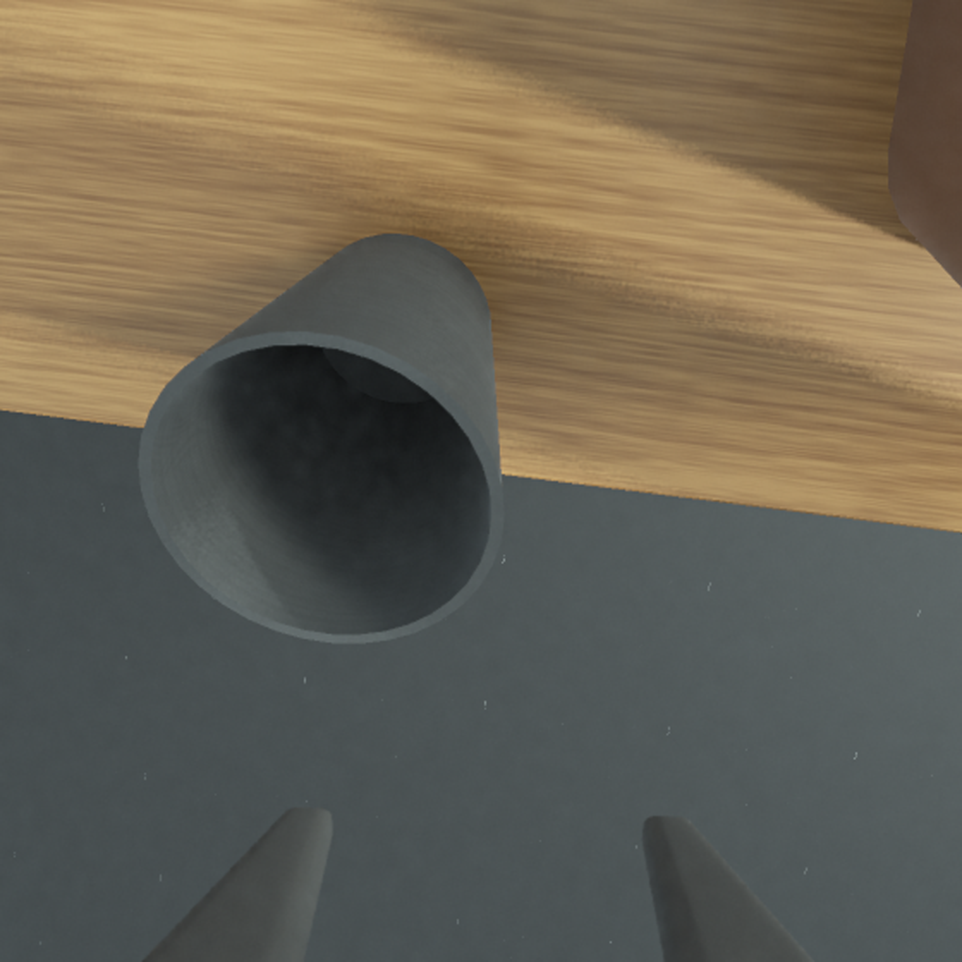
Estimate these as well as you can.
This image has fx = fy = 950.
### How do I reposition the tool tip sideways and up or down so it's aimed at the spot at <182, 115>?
Go 3.7 inches left and 3.5 inches up.

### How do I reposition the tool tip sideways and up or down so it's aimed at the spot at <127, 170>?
Go 4.5 inches left and 2.8 inches up.

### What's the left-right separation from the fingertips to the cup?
Just about 1.9 inches left.

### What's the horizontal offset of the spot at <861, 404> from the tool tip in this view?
It's 4.8 inches right.

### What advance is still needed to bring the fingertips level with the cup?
7.1 inches or so.

